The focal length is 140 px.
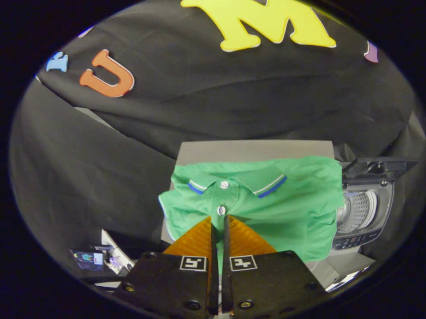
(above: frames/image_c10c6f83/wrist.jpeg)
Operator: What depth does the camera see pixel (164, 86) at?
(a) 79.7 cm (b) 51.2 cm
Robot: b
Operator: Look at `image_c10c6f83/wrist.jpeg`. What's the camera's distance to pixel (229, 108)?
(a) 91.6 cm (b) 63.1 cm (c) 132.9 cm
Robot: b
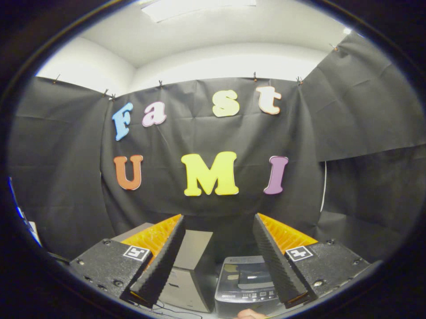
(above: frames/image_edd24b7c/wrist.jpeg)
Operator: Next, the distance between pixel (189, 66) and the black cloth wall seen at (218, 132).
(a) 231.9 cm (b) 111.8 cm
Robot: b
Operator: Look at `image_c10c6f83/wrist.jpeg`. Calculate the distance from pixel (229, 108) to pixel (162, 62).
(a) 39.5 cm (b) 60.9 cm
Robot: a
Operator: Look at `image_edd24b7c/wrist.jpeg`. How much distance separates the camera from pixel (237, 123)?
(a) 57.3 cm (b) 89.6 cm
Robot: b
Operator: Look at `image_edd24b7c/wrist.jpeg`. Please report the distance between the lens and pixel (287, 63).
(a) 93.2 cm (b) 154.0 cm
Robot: a
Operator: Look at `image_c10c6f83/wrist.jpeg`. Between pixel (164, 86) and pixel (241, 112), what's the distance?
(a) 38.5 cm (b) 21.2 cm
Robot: a
